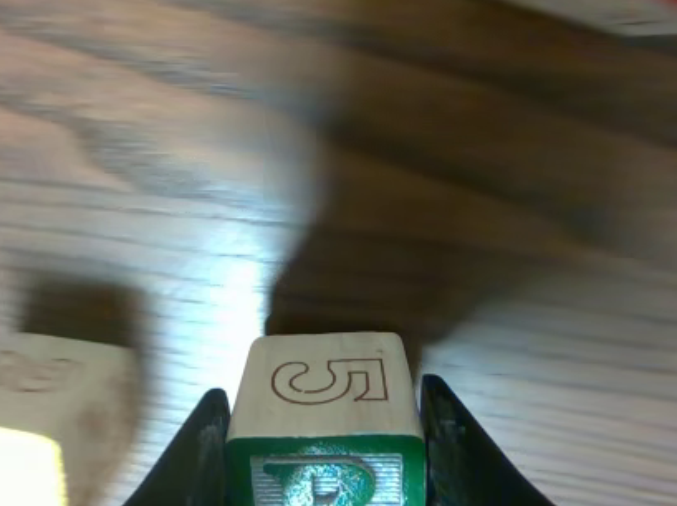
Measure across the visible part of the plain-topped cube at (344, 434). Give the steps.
Real size ≈ 2.7 cm
Edges: (229, 434), (421, 434)
Size in the image = 421 - 229 = 192 px
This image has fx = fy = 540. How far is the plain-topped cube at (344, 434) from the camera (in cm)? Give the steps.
Depth = focal length × real size / size in the image = 540 × 2.7 / 192 = 7.6 cm
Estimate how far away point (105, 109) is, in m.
0.103
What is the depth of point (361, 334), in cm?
10.3
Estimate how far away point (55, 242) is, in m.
0.114
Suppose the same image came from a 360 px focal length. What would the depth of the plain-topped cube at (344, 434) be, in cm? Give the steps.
Depth = focal length × real size / size in the image = 360 × 2.7 / 192 = 5.1 cm
